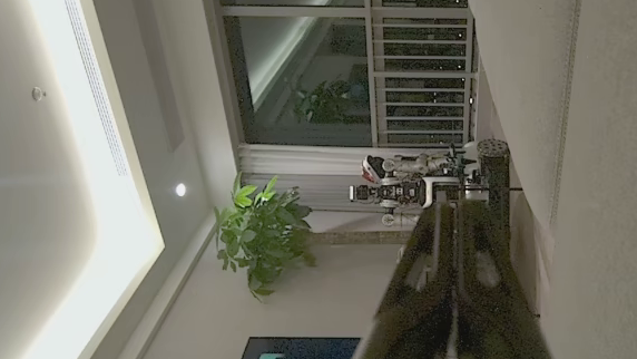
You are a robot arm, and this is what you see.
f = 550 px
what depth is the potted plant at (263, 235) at 4.042 metres.
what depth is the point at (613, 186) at 0.298 metres.
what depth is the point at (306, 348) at 3.345 metres.
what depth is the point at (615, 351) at 0.307 metres.
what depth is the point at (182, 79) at 4.169 metres.
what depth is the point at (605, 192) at 0.312 metres.
